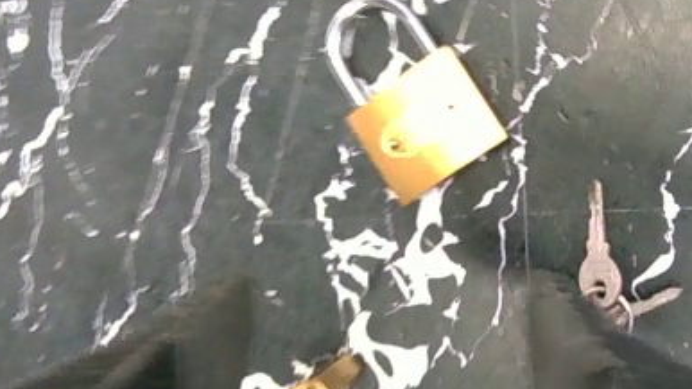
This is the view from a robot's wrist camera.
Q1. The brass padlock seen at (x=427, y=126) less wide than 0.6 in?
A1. no

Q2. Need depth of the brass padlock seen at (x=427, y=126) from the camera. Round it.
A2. 9 in, roughly.

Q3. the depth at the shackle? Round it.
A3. Approximately 9 in.

